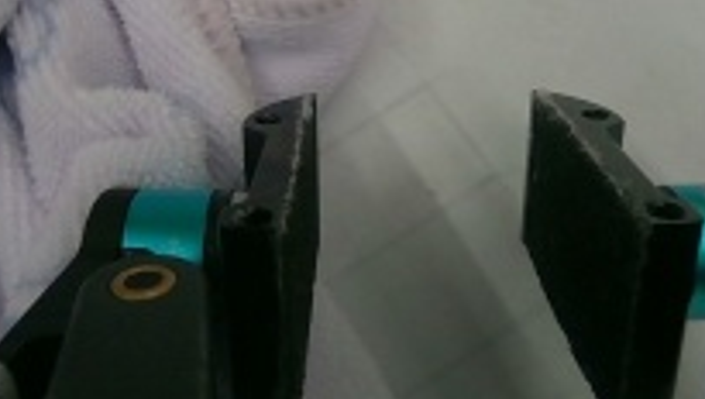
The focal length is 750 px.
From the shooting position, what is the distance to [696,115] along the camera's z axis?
0.349 ft

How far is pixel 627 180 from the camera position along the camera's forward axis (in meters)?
0.073

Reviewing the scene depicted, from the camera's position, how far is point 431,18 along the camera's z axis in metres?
0.121

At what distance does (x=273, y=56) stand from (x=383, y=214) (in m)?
0.031

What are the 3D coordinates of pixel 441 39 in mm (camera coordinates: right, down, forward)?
(14, -26, 119)

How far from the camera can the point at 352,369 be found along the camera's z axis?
9.1cm

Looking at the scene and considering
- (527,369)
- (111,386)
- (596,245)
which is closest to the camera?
(111,386)

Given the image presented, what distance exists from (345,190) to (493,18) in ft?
0.121

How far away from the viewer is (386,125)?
11.6cm

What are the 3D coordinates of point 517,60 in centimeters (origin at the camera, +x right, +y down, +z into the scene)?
(2.6, -2.2, 11.5)

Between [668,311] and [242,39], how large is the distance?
0.210 ft

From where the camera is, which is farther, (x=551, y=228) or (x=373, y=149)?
(x=373, y=149)

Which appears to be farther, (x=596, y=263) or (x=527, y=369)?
(x=527, y=369)

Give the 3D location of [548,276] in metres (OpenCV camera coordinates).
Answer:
(0.025, 0.010, 0.097)

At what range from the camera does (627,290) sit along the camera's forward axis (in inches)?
2.77

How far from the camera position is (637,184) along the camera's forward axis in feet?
0.240

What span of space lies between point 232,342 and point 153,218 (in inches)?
0.61

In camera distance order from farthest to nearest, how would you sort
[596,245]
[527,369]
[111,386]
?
[527,369], [596,245], [111,386]

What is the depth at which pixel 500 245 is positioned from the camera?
10.6cm

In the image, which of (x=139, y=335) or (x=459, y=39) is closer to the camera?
(x=139, y=335)

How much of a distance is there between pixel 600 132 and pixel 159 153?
0.051 metres

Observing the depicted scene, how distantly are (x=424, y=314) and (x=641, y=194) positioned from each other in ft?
0.136

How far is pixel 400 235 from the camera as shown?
0.361 ft
